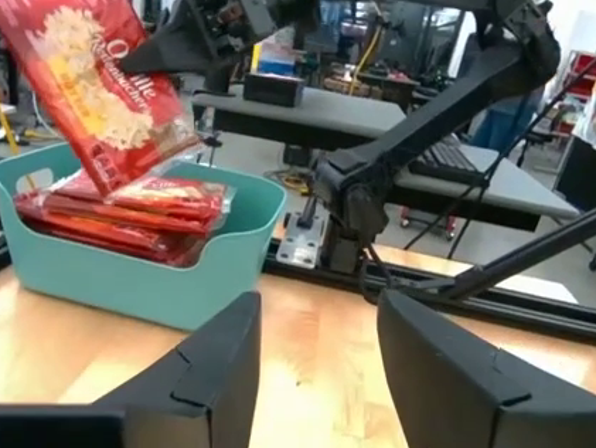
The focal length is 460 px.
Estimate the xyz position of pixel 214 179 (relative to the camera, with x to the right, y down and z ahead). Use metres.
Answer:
(-0.097, -0.052, 0.531)

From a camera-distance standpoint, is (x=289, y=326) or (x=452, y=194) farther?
(x=452, y=194)

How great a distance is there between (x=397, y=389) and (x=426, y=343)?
1.9 cm

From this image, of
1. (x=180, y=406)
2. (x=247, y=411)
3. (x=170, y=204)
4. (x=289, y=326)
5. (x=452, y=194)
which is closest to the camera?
(x=180, y=406)

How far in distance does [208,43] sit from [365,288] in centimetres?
33.7

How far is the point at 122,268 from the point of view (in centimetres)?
40.6

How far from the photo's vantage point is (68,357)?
1.229 ft

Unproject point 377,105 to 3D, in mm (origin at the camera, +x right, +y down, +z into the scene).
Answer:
(205, -308, 1216)

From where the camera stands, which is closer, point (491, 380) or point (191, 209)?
point (491, 380)

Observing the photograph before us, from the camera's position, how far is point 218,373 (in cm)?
6.6

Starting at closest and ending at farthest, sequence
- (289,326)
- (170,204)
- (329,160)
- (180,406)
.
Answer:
(180,406) < (170,204) < (289,326) < (329,160)

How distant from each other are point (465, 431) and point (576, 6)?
20.880ft

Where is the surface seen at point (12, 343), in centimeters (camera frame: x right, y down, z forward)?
(-24.4, 10.2, 37.5)

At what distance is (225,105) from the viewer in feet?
2.98

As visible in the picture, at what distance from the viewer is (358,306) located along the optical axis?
54.6 cm

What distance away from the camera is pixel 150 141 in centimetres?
38.7

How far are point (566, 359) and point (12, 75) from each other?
5020 millimetres

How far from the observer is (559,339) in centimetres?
56.6

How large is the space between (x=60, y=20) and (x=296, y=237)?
15.35 inches

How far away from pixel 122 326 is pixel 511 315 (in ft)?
1.48

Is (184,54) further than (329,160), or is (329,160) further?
(329,160)

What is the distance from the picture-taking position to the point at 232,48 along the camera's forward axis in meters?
0.38

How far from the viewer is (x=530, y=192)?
0.97 meters
